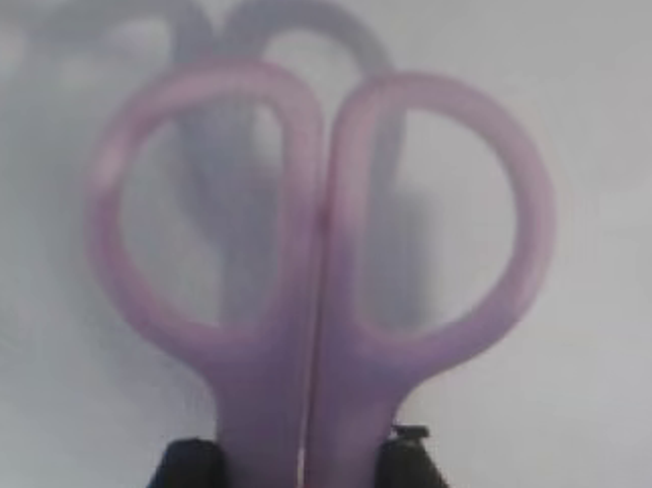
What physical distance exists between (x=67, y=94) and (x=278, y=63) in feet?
0.094

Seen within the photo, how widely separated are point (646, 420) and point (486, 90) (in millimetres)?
58

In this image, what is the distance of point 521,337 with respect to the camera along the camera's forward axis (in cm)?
15.1

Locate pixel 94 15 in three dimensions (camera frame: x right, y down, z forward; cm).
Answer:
(-3.0, -3.0, 13.0)

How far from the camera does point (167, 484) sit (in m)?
0.105

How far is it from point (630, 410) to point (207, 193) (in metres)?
0.075

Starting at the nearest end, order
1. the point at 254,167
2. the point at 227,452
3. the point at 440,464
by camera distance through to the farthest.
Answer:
1. the point at 227,452
2. the point at 254,167
3. the point at 440,464

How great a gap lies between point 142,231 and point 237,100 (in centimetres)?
2.2

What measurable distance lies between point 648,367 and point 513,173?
3.9 cm

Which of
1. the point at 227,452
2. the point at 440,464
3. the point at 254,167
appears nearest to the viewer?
the point at 227,452

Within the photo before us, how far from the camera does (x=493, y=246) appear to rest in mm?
143

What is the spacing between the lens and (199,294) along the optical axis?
132mm

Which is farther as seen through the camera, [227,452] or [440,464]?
[440,464]

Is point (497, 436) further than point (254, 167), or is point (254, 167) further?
point (497, 436)

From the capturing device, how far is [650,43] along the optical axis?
14.5cm

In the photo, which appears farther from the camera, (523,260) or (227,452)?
(523,260)

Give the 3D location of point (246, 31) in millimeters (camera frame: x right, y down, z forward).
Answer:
(-11, -29, 134)

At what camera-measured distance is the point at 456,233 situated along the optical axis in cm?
14.1

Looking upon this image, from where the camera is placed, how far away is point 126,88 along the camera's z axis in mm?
133

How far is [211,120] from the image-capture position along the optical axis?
0.131 metres

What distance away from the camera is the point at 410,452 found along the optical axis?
0.116m

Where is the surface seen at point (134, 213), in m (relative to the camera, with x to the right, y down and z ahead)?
(-0.026, -0.004, 0.132)
